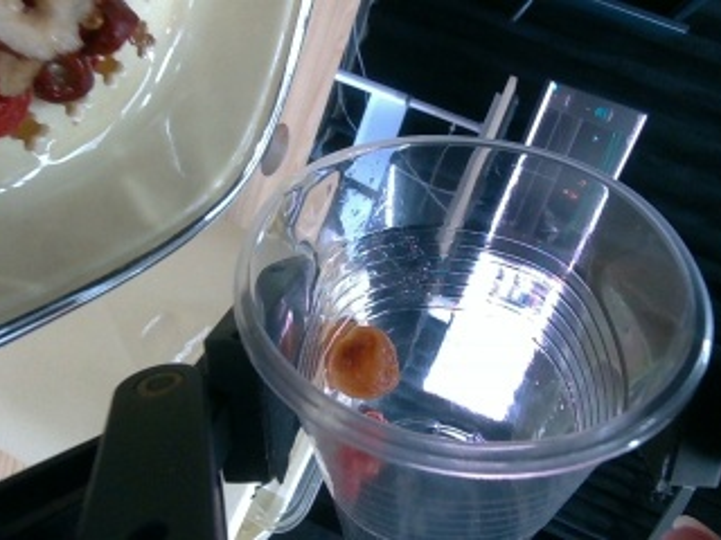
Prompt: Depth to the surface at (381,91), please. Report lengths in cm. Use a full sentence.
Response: Along the camera's viewing axis, the surface at (381,91) is 179.7 centimeters out.

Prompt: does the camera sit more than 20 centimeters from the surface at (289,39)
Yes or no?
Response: No

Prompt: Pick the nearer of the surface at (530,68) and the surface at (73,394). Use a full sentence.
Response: Comparing how far the surface at (530,68) and the surface at (73,394) are from the camera, the nearer is the surface at (73,394).

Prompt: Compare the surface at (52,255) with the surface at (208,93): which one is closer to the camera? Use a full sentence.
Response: Out of the surface at (52,255) and the surface at (208,93), closest to the camera is the surface at (52,255).

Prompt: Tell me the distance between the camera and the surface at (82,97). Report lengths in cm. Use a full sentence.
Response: The surface at (82,97) appears at a camera distance of 10.2 centimeters.

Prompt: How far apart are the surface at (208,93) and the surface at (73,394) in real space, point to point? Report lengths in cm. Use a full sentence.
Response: The segment joining the surface at (208,93) and the surface at (73,394) has a length of 17.8 centimeters.

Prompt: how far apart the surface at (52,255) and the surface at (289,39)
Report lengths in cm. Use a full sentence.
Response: The segment joining the surface at (52,255) and the surface at (289,39) has a length of 7.5 centimeters.

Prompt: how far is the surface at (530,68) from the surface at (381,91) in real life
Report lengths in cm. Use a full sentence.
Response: Between the surface at (381,91) and the surface at (530,68), the distance is 65.4 centimeters.

